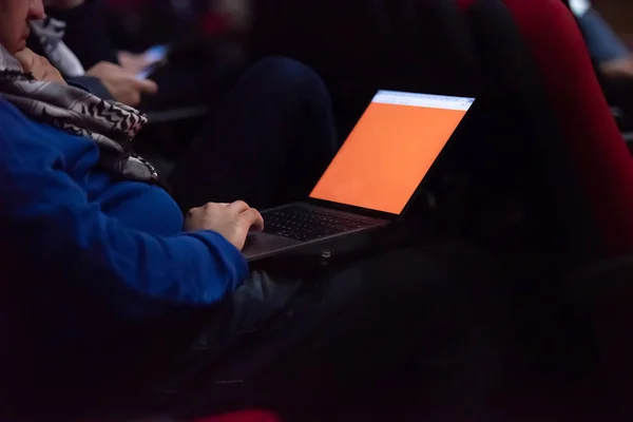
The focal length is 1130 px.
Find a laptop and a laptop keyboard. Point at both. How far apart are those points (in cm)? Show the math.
Laptop: at (367, 173), depth ≈ 165.8 cm
Laptop keyboard: at (309, 223), depth ≈ 158.3 cm
Gap in the image plane ≈ 11.1 cm
Depth gap = 165.8 − 158.3 = 7.5 cm
Straight-line distance = √(gap in the image plane² + depth gap²) = √(11.1² + 7.5²) = 13.4 cm
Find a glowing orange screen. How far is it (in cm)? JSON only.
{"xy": [387, 156], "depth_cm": 164.5}
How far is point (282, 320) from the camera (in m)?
1.41
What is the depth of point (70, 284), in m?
1.27
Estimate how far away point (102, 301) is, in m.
1.28
